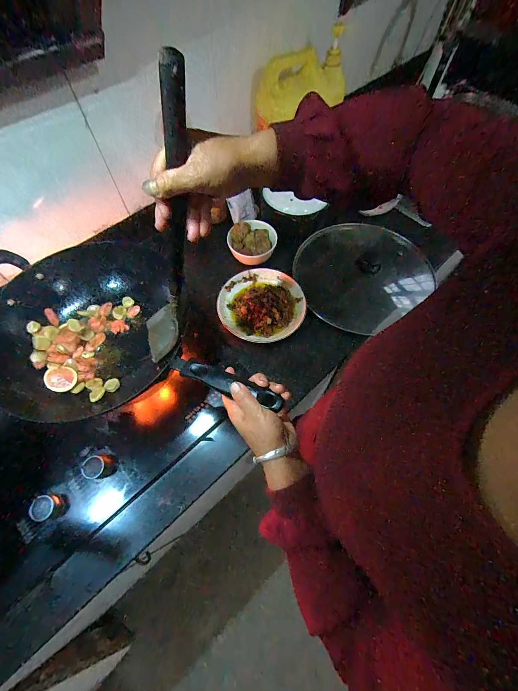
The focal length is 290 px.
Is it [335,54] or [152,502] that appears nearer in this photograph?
[152,502]

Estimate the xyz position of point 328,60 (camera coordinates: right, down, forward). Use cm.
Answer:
(16.5, -67.6, 70.3)

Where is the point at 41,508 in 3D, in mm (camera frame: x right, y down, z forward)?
(-350, 261, 452)

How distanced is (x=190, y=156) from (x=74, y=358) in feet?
1.332

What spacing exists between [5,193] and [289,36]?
0.729 m

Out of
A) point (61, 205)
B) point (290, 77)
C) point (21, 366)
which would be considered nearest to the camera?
point (21, 366)

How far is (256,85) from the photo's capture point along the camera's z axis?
69.2 centimetres

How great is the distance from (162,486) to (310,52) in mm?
950

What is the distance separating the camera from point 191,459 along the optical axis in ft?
1.755

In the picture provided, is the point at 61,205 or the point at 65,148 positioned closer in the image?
the point at 65,148

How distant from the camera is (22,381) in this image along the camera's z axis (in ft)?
1.593

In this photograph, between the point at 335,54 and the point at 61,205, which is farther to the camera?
the point at 335,54

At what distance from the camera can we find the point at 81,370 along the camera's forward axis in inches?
19.70

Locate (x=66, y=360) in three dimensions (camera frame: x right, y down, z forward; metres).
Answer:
(-0.343, 0.026, 0.508)

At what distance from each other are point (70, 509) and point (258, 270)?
1.960 ft

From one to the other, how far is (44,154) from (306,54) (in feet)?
1.949

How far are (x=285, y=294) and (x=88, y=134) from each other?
0.487 m

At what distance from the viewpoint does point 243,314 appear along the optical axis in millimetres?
638

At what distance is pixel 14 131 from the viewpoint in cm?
49.0

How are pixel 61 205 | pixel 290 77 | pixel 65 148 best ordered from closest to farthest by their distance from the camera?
1. pixel 65 148
2. pixel 61 205
3. pixel 290 77

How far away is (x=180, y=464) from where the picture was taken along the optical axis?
530 mm

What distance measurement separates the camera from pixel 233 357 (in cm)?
64.9

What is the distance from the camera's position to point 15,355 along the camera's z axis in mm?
475
